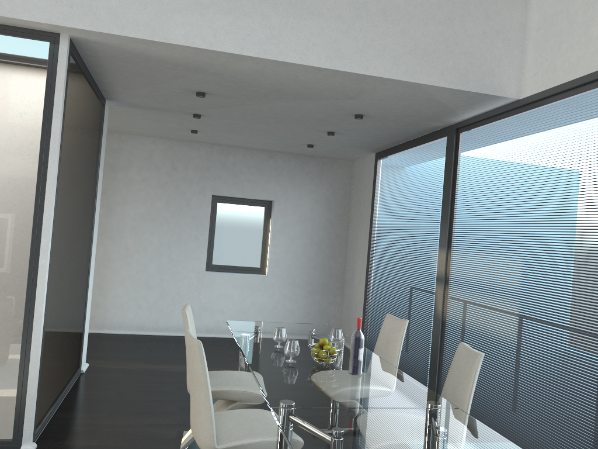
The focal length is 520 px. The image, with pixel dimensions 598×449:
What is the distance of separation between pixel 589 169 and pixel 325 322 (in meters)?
4.96

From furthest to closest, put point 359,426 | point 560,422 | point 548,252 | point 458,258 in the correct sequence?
point 458,258
point 548,252
point 560,422
point 359,426

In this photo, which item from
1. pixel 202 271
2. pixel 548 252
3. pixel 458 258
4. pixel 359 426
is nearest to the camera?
pixel 359 426

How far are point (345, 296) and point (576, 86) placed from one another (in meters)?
4.75

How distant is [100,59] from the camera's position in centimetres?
386

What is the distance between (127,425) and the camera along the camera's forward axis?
3.86m

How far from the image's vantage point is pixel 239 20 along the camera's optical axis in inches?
138

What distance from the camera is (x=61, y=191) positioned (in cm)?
359

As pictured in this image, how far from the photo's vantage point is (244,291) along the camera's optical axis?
24.3 feet

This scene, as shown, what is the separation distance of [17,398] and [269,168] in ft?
15.8

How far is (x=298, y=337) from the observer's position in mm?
3993

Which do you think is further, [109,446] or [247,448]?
[109,446]

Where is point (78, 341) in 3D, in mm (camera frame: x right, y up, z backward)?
(-2052, -1090, -4821)

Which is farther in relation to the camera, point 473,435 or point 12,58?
point 12,58

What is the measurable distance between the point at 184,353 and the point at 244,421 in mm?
3542

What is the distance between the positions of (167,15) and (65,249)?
6.13ft

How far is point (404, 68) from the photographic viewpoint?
12.4 feet

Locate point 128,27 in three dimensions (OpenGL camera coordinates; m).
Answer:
(-1.10, 1.26, -3.33)

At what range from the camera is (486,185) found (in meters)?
4.37

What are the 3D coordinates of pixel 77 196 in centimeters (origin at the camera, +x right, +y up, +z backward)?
(-179, 23, -417)

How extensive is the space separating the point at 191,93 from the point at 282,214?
3184 millimetres

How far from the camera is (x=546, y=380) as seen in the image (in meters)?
3.46

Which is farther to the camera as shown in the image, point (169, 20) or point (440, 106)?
point (440, 106)
